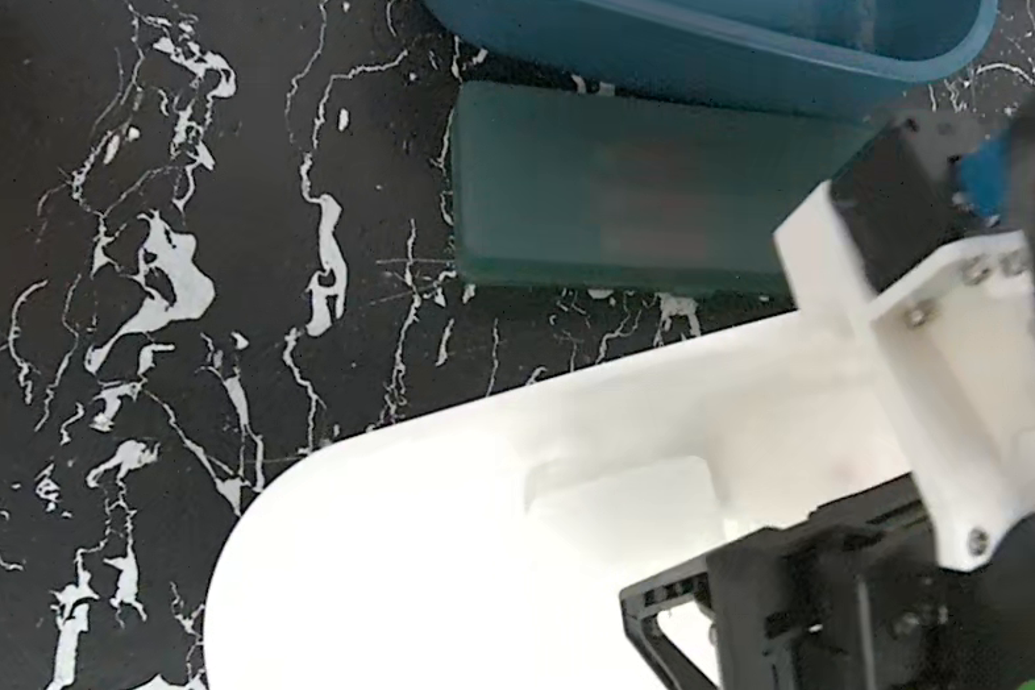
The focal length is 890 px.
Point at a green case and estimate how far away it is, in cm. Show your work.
Position in the image: (615, 194)
Opposite edges: (644, 288), (664, 103)
Size in the image = sqrt((664 - 644)**2 + (288 - 103)**2) = 186 px
Real size ~ 7.3 cm
Distance = focal length * real size / size in the image = 890 * 7.3 / 186 = 34.9 cm
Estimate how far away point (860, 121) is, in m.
0.385
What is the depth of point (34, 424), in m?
0.295
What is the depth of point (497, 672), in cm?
31.7
